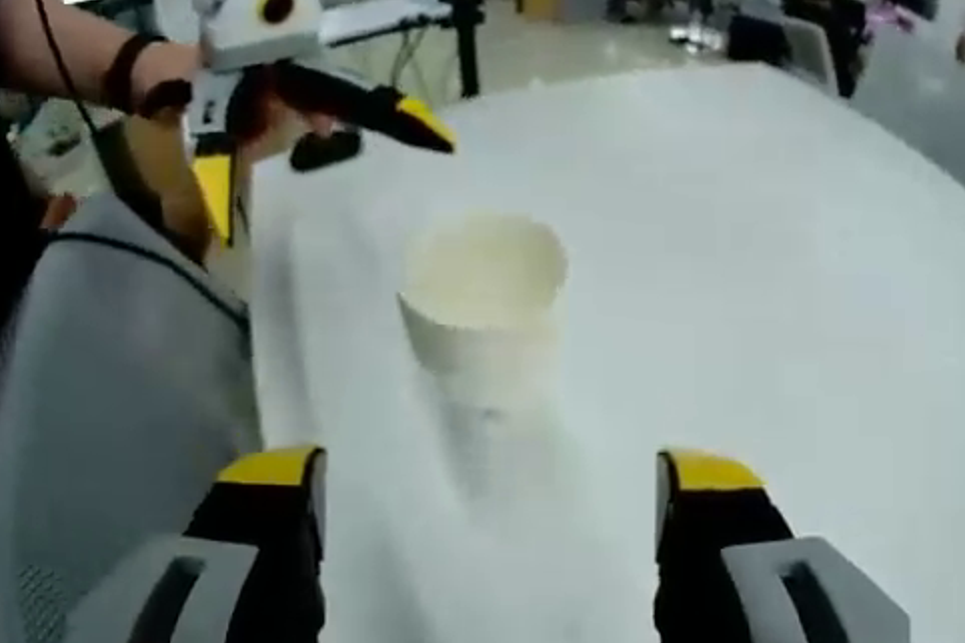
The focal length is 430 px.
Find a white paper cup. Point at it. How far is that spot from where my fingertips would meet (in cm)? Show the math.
Where the fingertips would meet: at (521, 441), depth: about 12.8 cm
White paper cup: at (485, 279), depth: about 19.5 cm
Ahead = object depth - fingertip depth = 19.5 - 12.8 = 6.7 cm
Right of the fingertips: about -1.2 cm
Down from the fingertips: about -5.0 cm
Straight-line distance = sqrt(ahead^2 + right^2 + down^2) = sqrt(6.7^2 + (-1.2)^2 + (-5.0)^2) = 8.4 cm
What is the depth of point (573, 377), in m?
0.258
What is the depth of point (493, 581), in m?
0.168
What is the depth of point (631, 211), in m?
0.384
